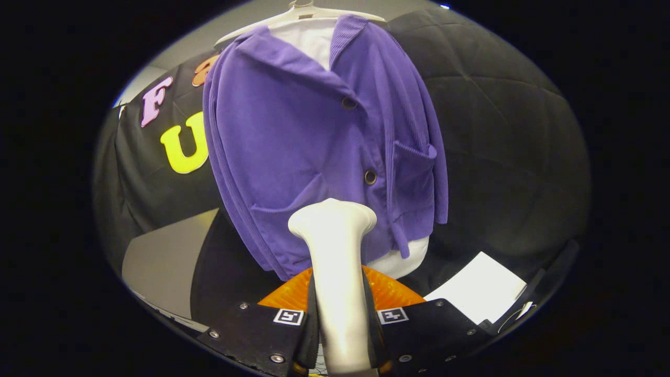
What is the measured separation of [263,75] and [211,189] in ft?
2.516

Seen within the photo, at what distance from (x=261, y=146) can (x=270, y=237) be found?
0.176m

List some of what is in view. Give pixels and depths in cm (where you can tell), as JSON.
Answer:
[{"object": "white steamer", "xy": [335, 262], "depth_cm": 11.9}, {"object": "hanger", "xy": [301, 13]}, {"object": "white shirt", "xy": [310, 39]}, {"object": "purple cardigan", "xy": [309, 141], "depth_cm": 23.1}]

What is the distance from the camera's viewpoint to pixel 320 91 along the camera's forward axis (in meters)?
0.190

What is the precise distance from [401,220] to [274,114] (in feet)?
0.960

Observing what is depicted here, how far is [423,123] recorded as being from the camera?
0.253 m

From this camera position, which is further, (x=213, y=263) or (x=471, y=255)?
(x=471, y=255)

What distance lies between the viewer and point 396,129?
0.781 feet

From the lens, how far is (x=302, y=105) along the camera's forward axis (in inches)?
8.00

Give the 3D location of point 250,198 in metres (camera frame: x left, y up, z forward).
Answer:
(0.141, -0.005, 0.244)

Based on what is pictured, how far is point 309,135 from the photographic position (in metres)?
0.227

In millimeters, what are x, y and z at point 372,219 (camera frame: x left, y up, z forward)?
(-34, -29, 177)

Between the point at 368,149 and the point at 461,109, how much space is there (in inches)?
22.12

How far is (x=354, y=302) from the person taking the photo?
0.090m

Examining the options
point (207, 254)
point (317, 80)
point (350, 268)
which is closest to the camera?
point (350, 268)

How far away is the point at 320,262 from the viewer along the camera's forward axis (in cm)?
12.1

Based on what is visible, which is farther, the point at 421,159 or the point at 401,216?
the point at 401,216

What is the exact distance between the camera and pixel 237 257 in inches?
12.03
